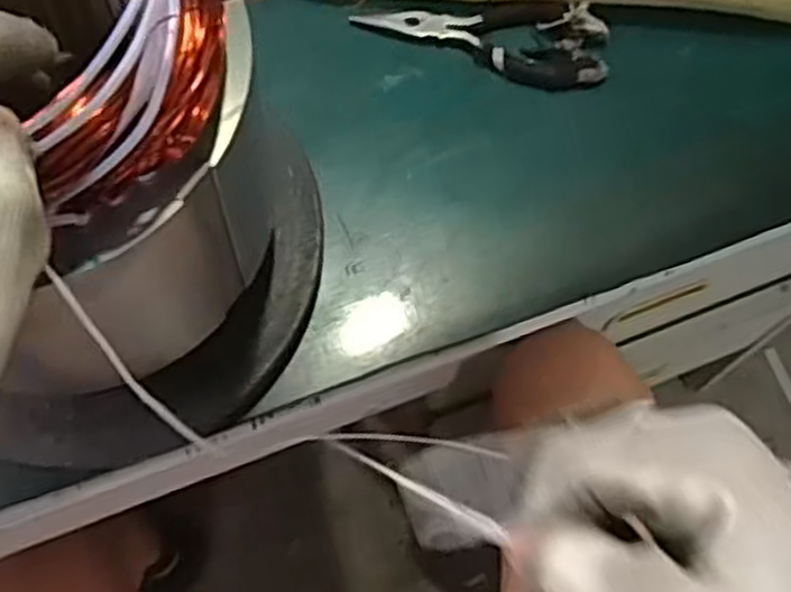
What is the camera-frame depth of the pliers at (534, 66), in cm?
43.9
